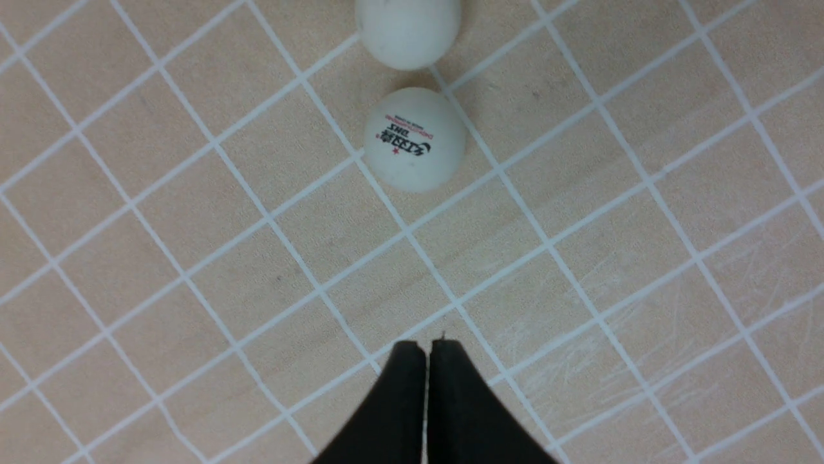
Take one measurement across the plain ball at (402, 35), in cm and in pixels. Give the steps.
Real span ≈ 3.5 cm
Edges: (360, 35), (457, 35)
Apparent span = 457 − 360 = 97 px
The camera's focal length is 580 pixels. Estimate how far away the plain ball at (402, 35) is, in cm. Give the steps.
Distance from the camera = focal length × real span ÷ apparent span = 580 × 3.5 ÷ 97 = 20.9 cm
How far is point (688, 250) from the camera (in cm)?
24.5
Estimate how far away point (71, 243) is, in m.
0.26
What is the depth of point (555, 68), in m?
0.24
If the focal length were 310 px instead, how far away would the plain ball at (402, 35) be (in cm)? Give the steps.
Distance from the camera = focal length × real span ÷ apparent span = 310 × 3.5 ÷ 97 = 11.2 cm
